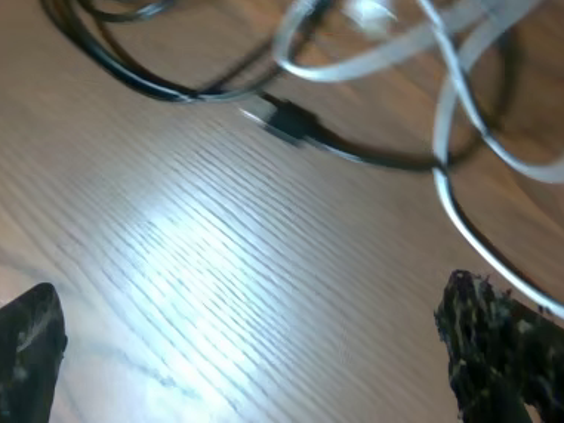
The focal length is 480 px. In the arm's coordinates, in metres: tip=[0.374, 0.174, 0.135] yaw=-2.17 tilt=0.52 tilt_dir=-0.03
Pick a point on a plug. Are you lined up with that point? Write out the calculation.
Plug: at (367, 6)
Going straight down, the gripper lands at: (328, 227)
Offset right in the picture ≈ 0.018 m
Offset up in the picture ≈ 0.104 m
Picture right, in the arm's axes = (cos(yaw), sin(yaw)) = (cos(-2.17), sin(-2.17)) = (-0.564, -0.826)
Picture up, in the arm's axes = (-sin(yaw), cos(yaw)) = (0.826, -0.564)
Move = offset right × picture right + offset up × picture up = 0.018 × (-0.564, -0.826) + 0.104 × (0.826, -0.564) = (0.076, -0.074) m
Goal = tip + move = (0.374, 0.174) + (0.076, -0.074) = (0.450, 0.100) m
Length of the move = √(0.076² + (-0.074)²) = 0.106 m
Lined up (within 0.02 m)? 0.106 ≥ 0.02, so no
